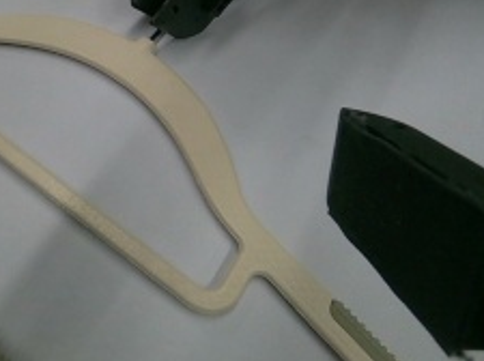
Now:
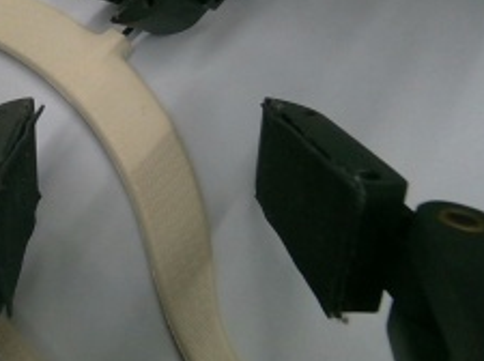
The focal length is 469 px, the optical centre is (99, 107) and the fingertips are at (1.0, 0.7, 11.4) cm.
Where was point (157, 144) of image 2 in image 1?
[186, 105]
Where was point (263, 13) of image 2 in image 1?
[252, 26]
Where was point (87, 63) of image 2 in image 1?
[129, 59]
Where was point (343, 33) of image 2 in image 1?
[308, 39]
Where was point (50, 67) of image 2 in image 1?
[106, 64]
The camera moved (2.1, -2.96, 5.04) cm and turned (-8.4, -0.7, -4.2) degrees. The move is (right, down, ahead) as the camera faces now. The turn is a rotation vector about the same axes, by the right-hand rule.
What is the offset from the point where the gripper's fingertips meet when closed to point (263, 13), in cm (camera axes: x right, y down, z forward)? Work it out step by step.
In image 1: (252, 26)
Lens distortion: small
Without the rotation = (252, 26) rotated by (8.4, 0.7, 4.2) degrees = (272, -35)
Parallax in y = -35 - 13 = -48 px
Pixels from centre = -35 - 107 = -142 px
Depth = (focal length * move down - pixels from centre * move ahead) / parallax = (469 * (-2.96) - (-142) * 5.04) / (-48) = (-1388.24 - (-715.68)) / (-48) = -672.56 / (-48) = 14.0 cm
Right of the camera = (x - centre x) * depth / focal length = (263 - 99) * 14.0 / 469 = 4.9 cm
Down from the camera = (y - centre y) * depth / focal length = (13 - 107) * 14.0 / 469 = -2.8 cm
From the fingertips = (right, down, depth) - fingertips = (4.9, -2.8, 14.0) - (1.0, 0.7, 11.4) = (3.9, -3.5, 2.6) cm
Between the fingers? no
